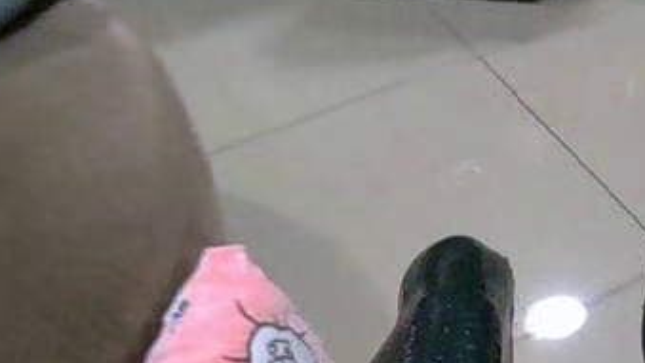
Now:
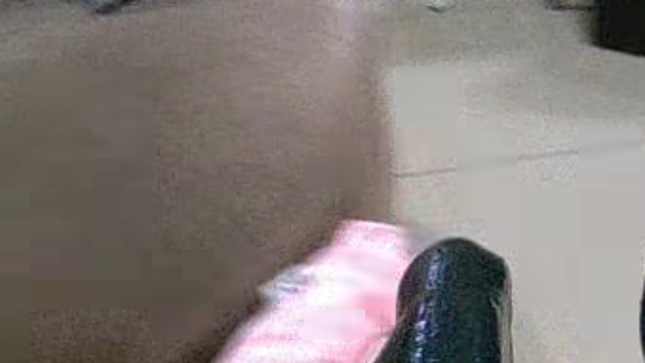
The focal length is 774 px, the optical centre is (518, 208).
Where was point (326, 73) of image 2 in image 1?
[141, 120]
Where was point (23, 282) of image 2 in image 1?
out of view
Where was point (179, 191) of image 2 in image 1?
[62, 258]
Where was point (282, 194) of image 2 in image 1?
[143, 238]
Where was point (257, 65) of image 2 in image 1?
[81, 129]
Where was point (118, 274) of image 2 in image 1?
[41, 336]
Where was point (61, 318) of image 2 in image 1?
out of view
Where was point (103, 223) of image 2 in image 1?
[10, 299]
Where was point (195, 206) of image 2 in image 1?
[79, 267]
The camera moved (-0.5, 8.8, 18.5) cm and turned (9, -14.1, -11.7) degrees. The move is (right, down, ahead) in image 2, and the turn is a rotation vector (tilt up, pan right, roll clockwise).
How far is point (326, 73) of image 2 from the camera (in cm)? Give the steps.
Same point in image 1: (141, 120)
Lens distortion: small
With the camera's turn undone = (141, 120) rotated by (-9, 14.1, 11.7) degrees = (368, 194)
Parallax in y = 194 − 73 = 121 px
Pixels from centre = 194 − 208 = -14 px
Depth = (focal length × move down − pixels from centre × move ahead) ÷ parallax = (774 × 8.8 − (-14) × 18.5) ÷ 121 = (6811.2 − (-259)) ÷ 121 = 7070.2 ÷ 121 = 58.4 cm
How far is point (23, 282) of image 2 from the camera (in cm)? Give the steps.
Same point in image 1: out of view, so can't triangulate
Depth by eye ≈ 39.8 cm
